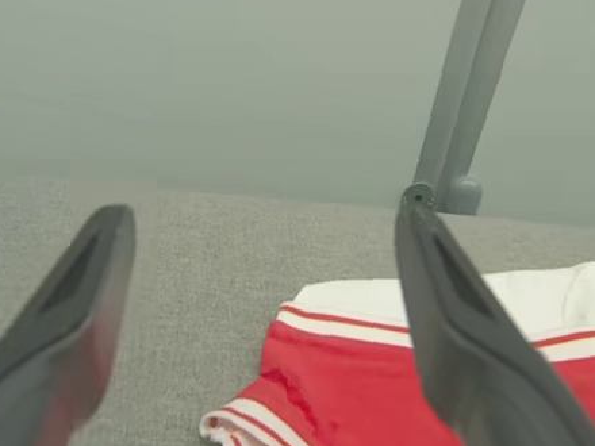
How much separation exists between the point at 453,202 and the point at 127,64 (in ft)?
1.313

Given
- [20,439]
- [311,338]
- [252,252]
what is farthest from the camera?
[252,252]

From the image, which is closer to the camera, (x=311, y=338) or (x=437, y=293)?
(x=437, y=293)

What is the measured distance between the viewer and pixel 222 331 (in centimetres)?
29.7

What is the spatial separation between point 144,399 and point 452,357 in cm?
19.7

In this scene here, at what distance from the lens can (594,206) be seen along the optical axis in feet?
2.694

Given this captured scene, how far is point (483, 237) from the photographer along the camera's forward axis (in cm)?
42.6

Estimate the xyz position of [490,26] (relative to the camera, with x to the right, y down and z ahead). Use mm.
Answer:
(198, -204, 691)

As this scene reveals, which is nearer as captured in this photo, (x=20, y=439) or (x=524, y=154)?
(x=20, y=439)

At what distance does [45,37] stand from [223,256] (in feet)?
1.346

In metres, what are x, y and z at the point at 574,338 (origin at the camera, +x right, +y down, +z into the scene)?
(0.121, 0.051, 0.304)

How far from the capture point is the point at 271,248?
14.38 inches

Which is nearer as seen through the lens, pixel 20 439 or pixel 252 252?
pixel 20 439

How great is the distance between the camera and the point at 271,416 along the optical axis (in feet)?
0.805

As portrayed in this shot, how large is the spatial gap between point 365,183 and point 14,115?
0.393 metres

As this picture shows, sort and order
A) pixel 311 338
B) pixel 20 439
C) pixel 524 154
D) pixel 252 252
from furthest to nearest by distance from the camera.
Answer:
1. pixel 524 154
2. pixel 252 252
3. pixel 311 338
4. pixel 20 439

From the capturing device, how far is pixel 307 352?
28.3 cm

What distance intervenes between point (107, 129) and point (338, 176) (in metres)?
0.262

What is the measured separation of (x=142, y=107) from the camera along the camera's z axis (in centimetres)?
68.8

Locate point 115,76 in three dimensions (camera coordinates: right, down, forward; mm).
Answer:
(-188, -153, 667)

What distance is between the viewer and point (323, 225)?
406 mm

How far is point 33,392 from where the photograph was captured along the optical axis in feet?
0.238
